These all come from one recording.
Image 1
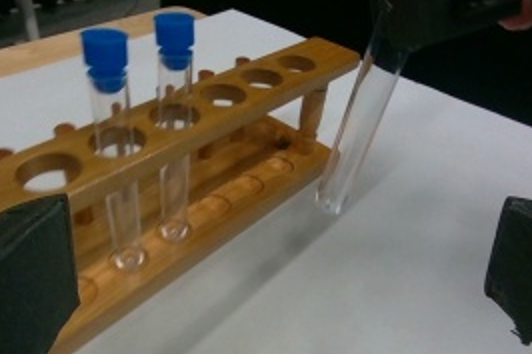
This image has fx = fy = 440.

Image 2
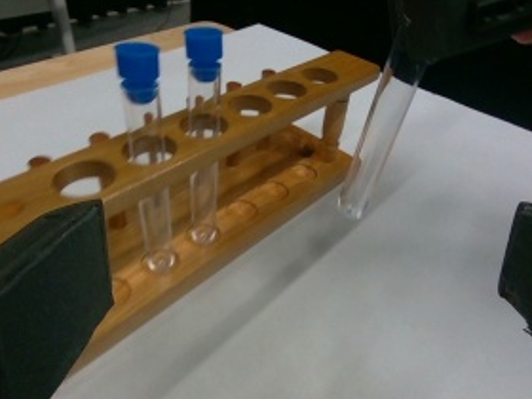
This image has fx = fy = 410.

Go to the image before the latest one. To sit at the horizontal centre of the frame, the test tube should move right.
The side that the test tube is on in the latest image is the left.
